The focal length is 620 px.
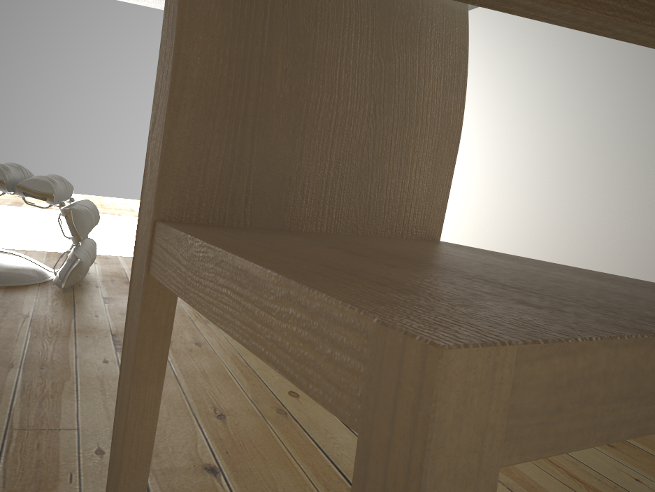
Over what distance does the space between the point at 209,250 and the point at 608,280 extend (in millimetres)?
323

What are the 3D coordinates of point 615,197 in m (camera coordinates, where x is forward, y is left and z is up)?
(4.50, -2.08, 0.36)

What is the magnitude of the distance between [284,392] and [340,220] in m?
0.87

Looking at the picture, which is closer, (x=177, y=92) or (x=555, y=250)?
(x=177, y=92)

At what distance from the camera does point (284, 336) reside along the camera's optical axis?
319mm

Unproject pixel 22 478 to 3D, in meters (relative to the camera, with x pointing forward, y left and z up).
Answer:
(0.93, 0.46, -0.35)

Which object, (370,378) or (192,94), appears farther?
(192,94)

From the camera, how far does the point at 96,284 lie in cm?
239

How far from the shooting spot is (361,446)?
0.25 m

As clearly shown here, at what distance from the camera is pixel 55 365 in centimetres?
143

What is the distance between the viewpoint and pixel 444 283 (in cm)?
38

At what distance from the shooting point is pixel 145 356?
58 centimetres

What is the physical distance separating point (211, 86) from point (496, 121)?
562 centimetres

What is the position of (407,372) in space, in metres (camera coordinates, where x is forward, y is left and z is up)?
(0.23, -0.03, -0.05)

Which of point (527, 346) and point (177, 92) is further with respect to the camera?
point (177, 92)

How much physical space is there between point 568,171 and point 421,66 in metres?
4.64

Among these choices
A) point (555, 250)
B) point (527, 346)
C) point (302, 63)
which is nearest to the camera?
point (527, 346)

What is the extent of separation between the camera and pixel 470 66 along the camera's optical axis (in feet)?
20.5

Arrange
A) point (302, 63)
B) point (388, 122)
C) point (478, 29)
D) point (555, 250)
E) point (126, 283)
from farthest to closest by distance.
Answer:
point (478, 29)
point (555, 250)
point (126, 283)
point (388, 122)
point (302, 63)

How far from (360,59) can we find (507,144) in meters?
5.32

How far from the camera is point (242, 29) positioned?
1.84 ft

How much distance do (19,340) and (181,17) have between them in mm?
1321

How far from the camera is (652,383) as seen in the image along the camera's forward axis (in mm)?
295
